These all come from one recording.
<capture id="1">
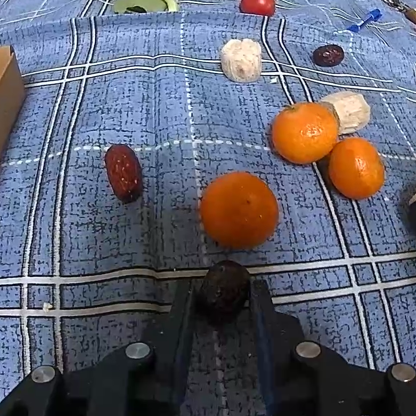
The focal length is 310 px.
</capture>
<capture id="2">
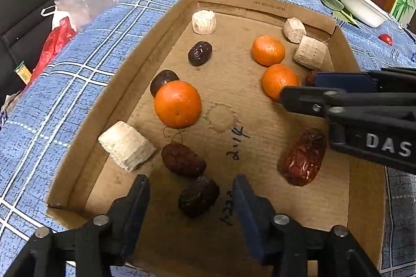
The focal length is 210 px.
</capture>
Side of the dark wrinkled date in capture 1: left.
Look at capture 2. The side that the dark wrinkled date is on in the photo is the right.
